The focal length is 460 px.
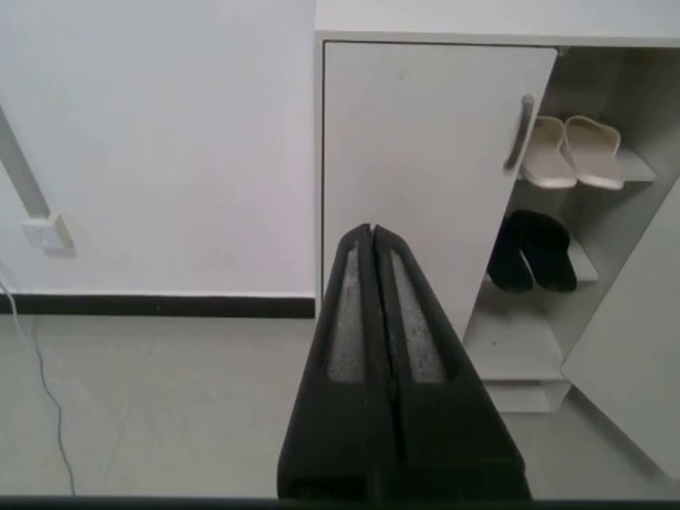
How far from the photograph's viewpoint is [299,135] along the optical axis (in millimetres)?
725

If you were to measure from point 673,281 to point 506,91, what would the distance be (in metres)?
0.34

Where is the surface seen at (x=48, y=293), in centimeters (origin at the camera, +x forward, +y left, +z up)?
(94.0, 60.0, -8.0)

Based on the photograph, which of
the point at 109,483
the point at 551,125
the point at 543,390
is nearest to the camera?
the point at 551,125

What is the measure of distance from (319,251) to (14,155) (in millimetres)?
540

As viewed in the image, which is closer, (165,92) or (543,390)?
(165,92)

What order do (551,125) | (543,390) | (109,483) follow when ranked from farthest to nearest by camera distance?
(543,390) → (109,483) → (551,125)

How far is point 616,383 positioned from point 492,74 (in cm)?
51.3

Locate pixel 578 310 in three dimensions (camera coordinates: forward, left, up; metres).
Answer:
(0.751, -0.385, -0.090)

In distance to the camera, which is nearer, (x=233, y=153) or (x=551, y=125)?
(x=551, y=125)

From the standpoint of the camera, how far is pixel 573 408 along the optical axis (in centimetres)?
88.7

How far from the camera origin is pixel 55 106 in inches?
26.92

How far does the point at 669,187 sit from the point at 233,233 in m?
0.66

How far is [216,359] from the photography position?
0.92m

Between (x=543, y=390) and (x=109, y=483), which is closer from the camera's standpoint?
(x=109, y=483)

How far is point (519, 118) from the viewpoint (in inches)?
17.98

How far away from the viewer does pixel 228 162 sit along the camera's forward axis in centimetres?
75.3

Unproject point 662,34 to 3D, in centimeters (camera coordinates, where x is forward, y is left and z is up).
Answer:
(41.3, -28.5, 19.5)

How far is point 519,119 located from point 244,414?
0.67 meters

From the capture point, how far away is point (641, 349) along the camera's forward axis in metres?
0.63

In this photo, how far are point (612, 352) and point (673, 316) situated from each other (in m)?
0.12

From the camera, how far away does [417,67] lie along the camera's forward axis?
16.52 inches

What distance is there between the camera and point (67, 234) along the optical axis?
83.9cm
